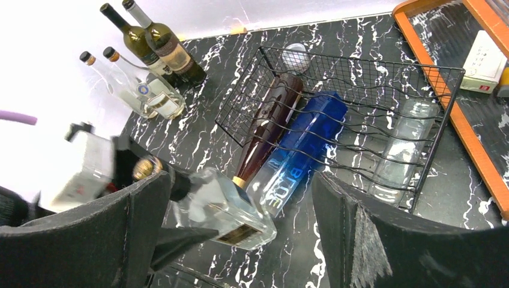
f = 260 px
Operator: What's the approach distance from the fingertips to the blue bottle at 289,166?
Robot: 8 in
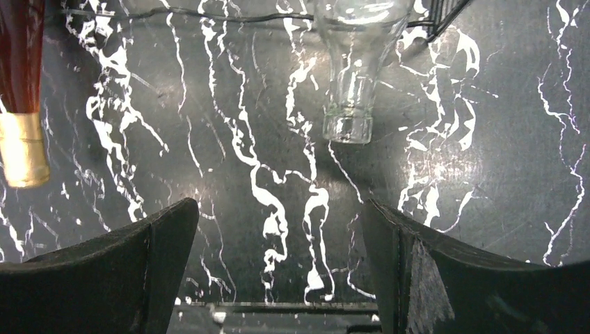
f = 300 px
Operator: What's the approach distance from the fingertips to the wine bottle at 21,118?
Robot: 4 in
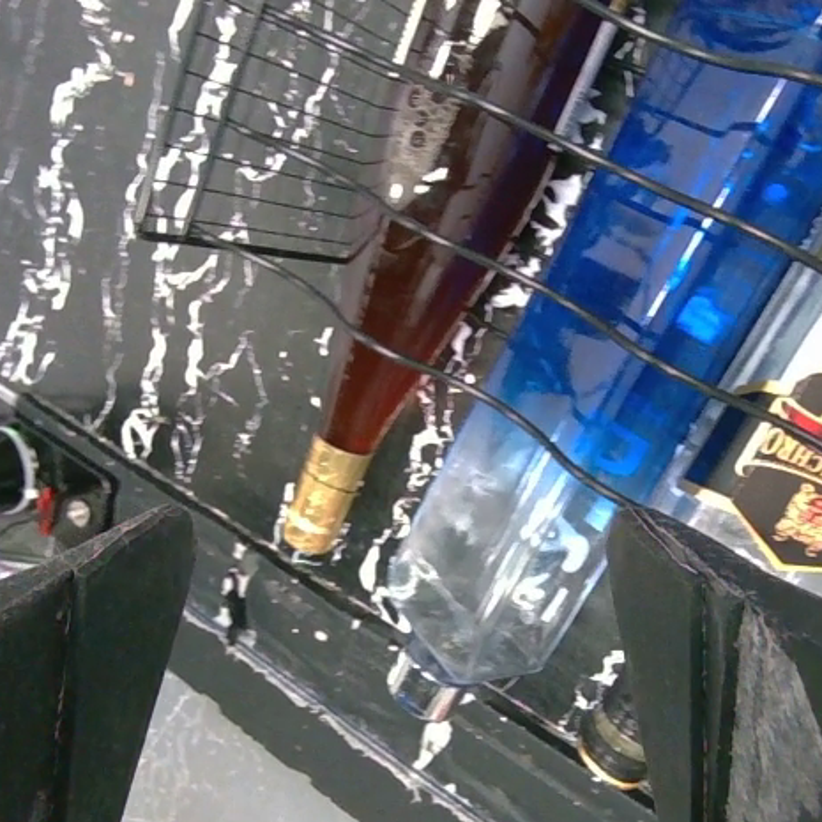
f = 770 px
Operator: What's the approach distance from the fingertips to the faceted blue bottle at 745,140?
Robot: 6 in
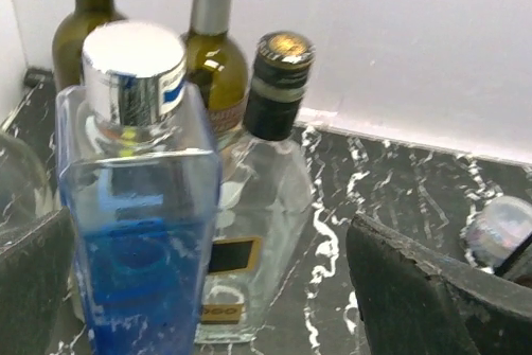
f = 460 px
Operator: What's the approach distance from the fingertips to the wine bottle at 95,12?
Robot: 9 in
